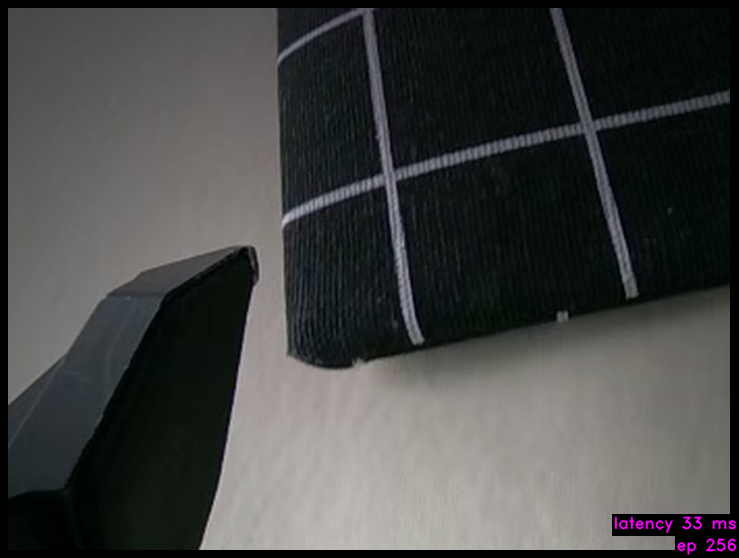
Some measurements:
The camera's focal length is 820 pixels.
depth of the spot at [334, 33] ~16.7 cm.
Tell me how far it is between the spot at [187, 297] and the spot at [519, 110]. ~7.9 cm.
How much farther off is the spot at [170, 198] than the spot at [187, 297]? ~9.4 cm.
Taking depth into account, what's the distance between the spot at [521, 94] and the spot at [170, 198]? ~7.8 cm.
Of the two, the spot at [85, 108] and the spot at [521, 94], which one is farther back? The spot at [85, 108].
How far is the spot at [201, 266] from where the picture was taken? ~9.5 cm.
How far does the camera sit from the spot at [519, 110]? ~14.2 cm.
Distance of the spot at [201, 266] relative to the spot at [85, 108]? ~12.2 cm.
